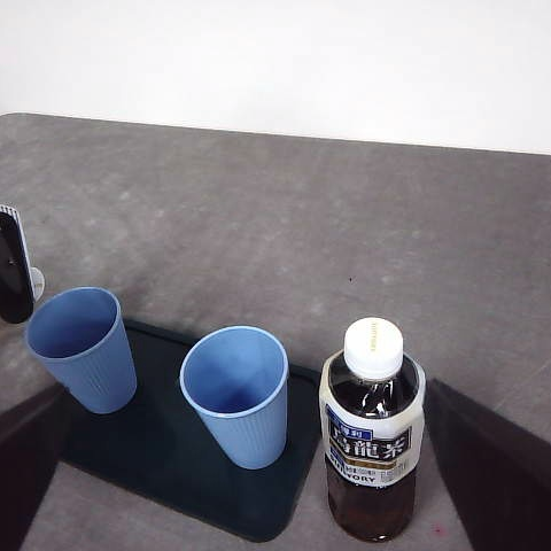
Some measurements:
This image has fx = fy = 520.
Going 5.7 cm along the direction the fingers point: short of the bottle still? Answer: Yes
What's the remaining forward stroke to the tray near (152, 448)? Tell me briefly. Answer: That'd be 27.6 cm.
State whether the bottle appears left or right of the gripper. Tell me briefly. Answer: Right.
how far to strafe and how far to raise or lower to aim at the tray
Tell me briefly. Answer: Roughly 8.6 cm to the left and 24.5 cm down.
